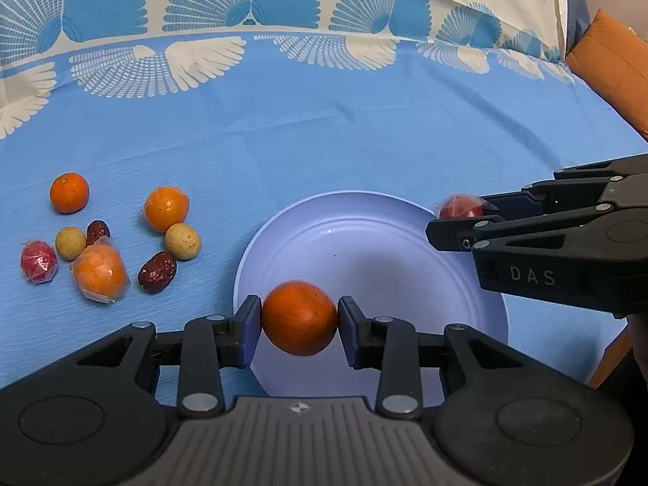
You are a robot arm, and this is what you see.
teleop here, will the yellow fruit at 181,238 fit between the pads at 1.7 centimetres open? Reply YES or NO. NO
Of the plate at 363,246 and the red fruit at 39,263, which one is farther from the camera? the plate
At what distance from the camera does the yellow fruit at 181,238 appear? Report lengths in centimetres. 23.4 centimetres
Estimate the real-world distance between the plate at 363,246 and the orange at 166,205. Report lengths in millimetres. 158 millimetres
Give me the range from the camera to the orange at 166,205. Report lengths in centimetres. 24.1 centimetres
